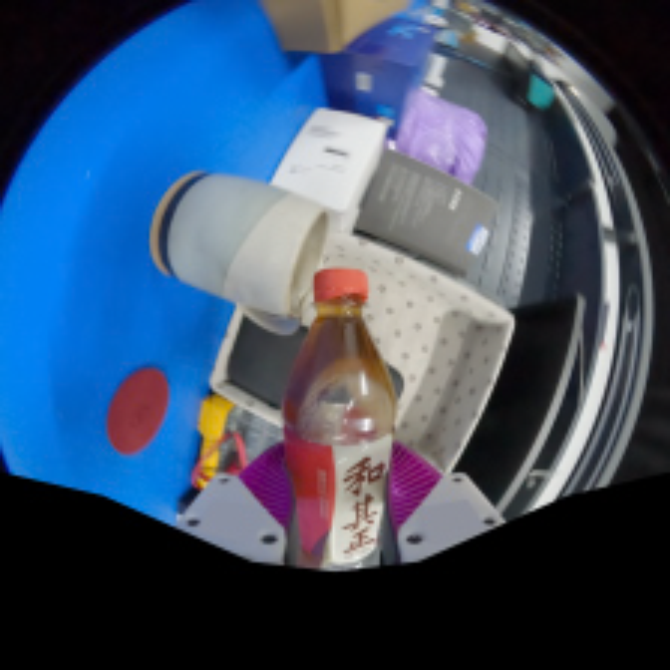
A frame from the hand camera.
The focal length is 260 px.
Which is closer to the camera if you compare the purple lid at (444, 130) and the white box at (324, 151)? Should be the white box.
Estimate depth: the white cup at (249, 237). It's 11.9 centimeters away.
In this picture, how far from the camera is the red disc at (136, 414)? Roughly 16.5 centimeters from the viewpoint.
From where this photo was taken, how far away is point (160, 492)? I'd estimate 23.2 centimeters.
Camera-to-point (512, 315) range? Depth: 45.4 centimeters.
What's the camera's distance to point (174, 471)? Point (174, 471) sits about 27.2 centimeters away.
Would you say point (186, 429) sits under 50 centimeters away from the camera? yes
